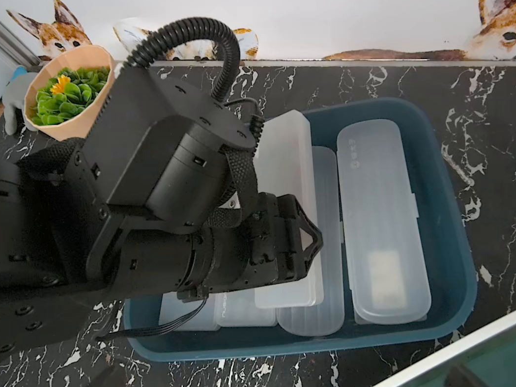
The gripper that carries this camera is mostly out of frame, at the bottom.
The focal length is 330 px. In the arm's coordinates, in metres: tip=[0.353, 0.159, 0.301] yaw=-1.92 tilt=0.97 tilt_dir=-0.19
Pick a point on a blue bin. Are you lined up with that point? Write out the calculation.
Blue bin: pixel (456, 254)
Where the gripper would land, going straight down: (350, 381)
Offset right in the picture: about 0.110 m
Offset up in the picture: about 0.099 m
Picture right, in the arm's axes = (cos(yaw), sin(yaw)) = (cos(-1.92), sin(-1.92)) = (-0.342, -0.940)
Picture up, in the arm's axes = (-sin(yaw), cos(yaw)) = (0.940, -0.342)
Move = offset right * picture right + offset up * picture up = 0.110 * (-0.342, -0.940) + 0.099 * (0.940, -0.342) = (0.055, -0.137) m
Goal = tip + move = (0.353, 0.159) + (0.055, -0.137) = (0.408, 0.022) m
Length of the move = sqrt(0.055^2 + (-0.137)^2) = 0.148 m
Lined up (within 0.02 m)? 0.148 >= 0.02, so no
